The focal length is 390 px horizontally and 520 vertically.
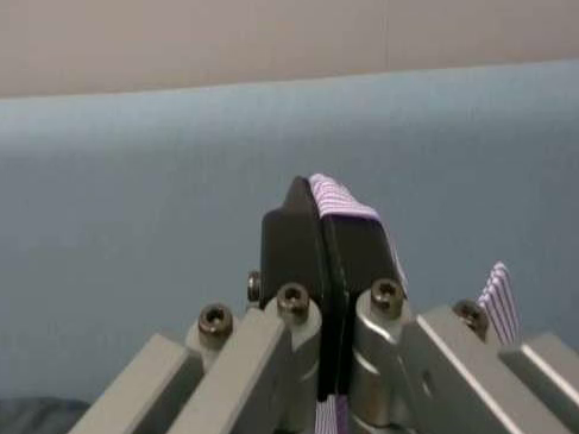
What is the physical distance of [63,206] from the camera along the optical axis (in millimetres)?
533

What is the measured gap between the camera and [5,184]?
1.732 ft

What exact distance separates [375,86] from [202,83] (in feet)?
0.87

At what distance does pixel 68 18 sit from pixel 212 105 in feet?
0.89

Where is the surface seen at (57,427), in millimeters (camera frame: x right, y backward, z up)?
(-373, -607, -254)

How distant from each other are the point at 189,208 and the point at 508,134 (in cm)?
40.8

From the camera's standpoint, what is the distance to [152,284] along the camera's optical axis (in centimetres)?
56.9

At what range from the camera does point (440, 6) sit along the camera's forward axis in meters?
0.55

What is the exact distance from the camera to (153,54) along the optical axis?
58.3cm

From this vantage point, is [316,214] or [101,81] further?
[101,81]

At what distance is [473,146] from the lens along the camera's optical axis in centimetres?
47.7

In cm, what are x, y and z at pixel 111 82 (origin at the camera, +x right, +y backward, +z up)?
(-28.7, -60.2, 16.2)

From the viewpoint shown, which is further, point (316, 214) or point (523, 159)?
point (523, 159)

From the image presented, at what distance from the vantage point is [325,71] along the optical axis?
1.921 ft

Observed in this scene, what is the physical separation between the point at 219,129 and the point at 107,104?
170 mm

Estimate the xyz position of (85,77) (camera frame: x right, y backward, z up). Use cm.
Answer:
(-32.9, -59.9, 16.7)

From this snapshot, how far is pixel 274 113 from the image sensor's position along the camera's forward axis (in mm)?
491

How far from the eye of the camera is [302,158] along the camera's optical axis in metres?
0.49

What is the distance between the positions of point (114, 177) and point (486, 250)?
1.644 feet

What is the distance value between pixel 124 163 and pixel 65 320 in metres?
0.24
